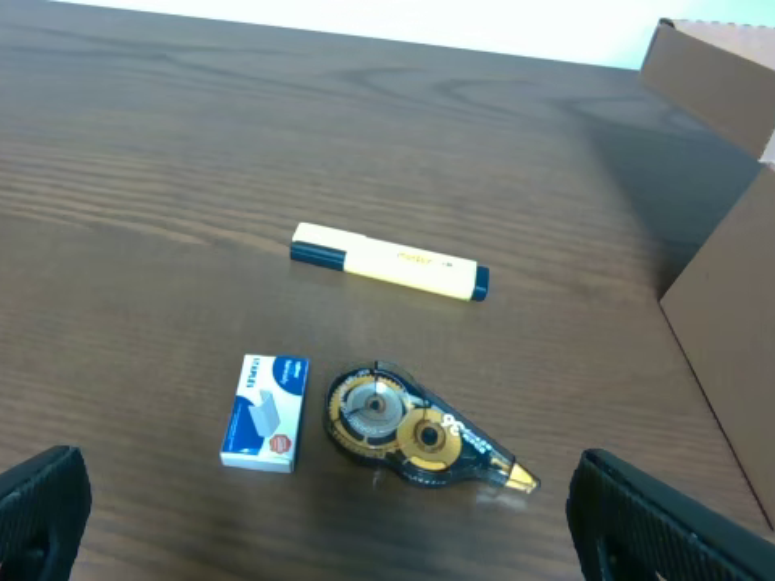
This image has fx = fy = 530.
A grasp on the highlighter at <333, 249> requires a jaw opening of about 0.9 inches.
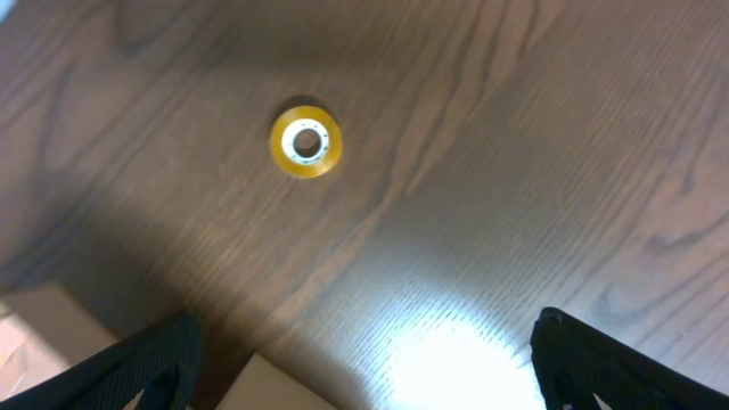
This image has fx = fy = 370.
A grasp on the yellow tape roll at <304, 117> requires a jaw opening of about 2.2 inches.
